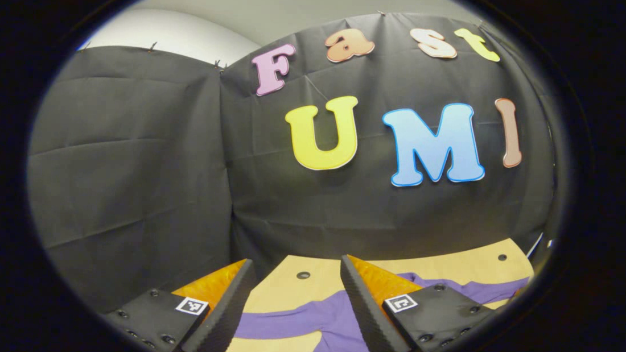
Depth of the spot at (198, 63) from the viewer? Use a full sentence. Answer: The range from the camera to the spot at (198, 63) is 1.054 metres.
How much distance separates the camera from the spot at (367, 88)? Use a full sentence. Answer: Measured from the camera, the spot at (367, 88) is 0.698 metres away.
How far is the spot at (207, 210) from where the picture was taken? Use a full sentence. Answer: The spot at (207, 210) sits 0.959 metres from the camera.
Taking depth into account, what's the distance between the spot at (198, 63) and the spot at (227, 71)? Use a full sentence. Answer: The spot at (198, 63) and the spot at (227, 71) sit about 0.309 metres from each other.
